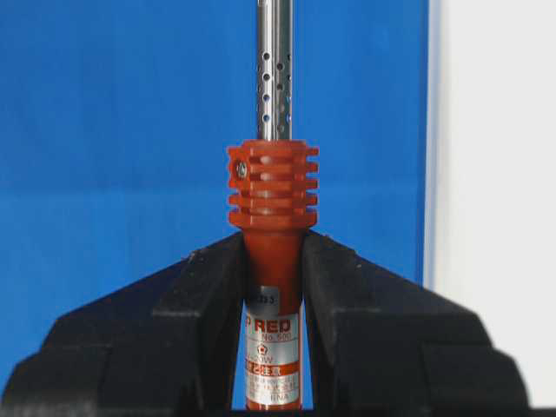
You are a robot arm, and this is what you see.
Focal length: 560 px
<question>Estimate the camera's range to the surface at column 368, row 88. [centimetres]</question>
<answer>30.9</answer>
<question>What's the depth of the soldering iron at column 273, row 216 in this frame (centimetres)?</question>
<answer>14.5</answer>
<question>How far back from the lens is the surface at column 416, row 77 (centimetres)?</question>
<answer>31.2</answer>
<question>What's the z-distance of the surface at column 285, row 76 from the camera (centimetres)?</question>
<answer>15.1</answer>
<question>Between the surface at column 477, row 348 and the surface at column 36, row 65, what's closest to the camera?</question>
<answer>surface at column 477, row 348</answer>
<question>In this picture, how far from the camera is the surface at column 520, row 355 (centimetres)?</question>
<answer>35.5</answer>
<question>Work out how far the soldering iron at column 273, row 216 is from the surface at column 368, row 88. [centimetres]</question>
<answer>18.6</answer>
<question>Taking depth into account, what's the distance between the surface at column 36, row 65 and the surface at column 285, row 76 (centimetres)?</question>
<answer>18.4</answer>
